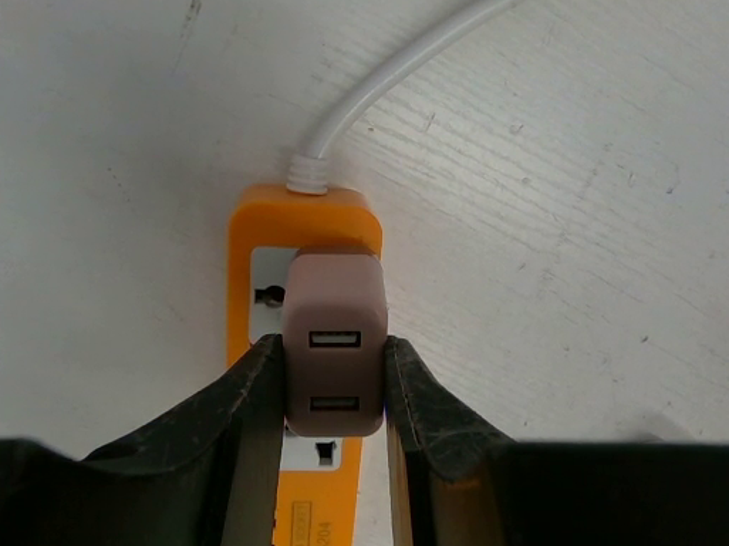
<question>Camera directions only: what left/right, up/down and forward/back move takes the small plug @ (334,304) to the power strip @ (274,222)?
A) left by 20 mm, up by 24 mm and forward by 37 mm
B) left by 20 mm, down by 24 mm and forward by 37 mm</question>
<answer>A</answer>
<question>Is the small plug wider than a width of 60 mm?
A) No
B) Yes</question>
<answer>A</answer>
